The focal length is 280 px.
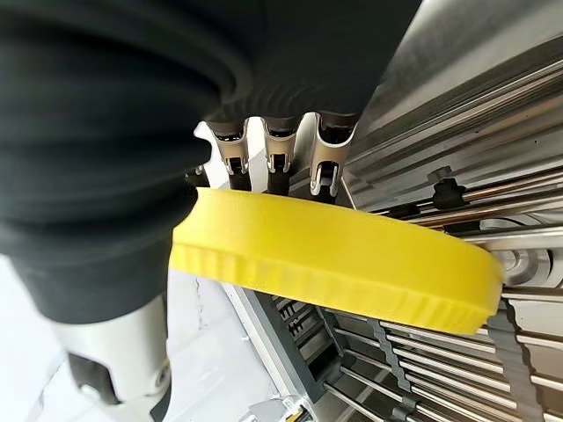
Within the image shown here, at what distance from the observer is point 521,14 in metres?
0.13

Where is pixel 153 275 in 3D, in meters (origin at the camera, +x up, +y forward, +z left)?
(-0.013, 0.069, 0.029)

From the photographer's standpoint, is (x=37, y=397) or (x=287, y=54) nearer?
(x=287, y=54)

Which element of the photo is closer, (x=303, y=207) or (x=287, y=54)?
(x=287, y=54)

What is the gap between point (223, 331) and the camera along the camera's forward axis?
1.658ft

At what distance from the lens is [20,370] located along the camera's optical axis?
1.273ft

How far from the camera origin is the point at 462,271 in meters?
0.13

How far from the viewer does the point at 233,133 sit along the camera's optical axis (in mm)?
132

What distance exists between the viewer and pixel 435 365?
0.877 feet

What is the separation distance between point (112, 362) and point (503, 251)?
19.9 centimetres

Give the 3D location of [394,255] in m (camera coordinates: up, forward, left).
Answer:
(-0.014, 0.123, -0.056)

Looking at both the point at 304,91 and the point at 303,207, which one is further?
the point at 303,207

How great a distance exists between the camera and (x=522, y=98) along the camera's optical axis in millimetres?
157

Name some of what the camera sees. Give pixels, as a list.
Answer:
- plate [335, 259]

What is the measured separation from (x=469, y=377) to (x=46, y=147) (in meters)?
0.32

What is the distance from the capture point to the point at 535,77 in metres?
0.14

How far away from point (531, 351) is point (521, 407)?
51mm

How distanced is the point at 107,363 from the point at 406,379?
1.085ft
